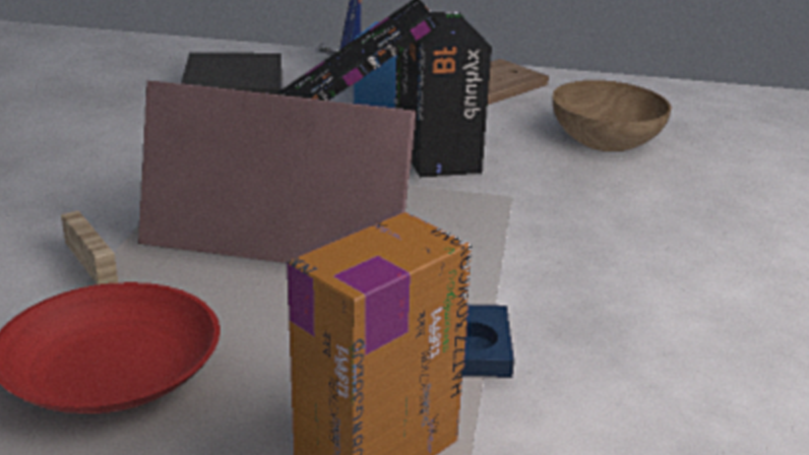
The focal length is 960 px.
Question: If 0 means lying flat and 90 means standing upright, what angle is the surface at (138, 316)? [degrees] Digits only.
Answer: 36

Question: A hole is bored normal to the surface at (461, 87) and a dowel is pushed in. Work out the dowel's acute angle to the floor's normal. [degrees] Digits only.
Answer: 90

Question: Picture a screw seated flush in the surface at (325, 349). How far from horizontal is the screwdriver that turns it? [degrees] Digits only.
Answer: 0

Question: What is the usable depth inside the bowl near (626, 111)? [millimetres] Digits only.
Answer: 29

